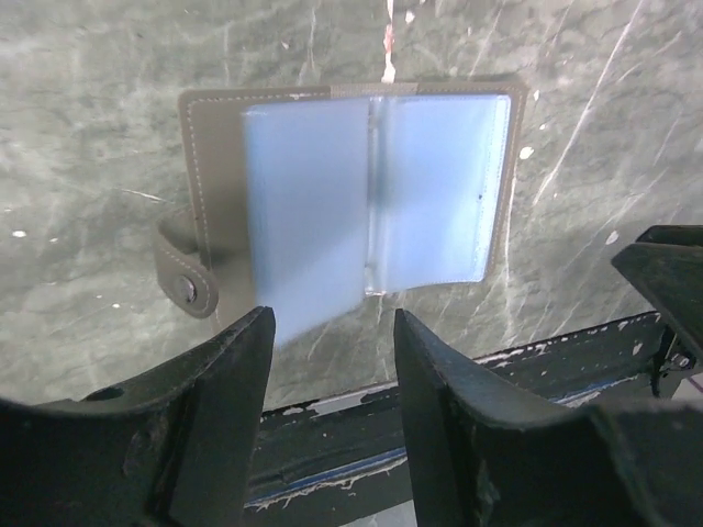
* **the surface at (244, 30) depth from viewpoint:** 15.8 cm.
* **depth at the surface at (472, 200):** 21.4 cm.
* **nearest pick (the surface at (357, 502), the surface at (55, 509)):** The surface at (55, 509).
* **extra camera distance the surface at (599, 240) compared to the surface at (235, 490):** 17.7 cm.
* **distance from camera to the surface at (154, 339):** 19.7 cm.
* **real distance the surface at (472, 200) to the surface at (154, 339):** 16.6 cm.
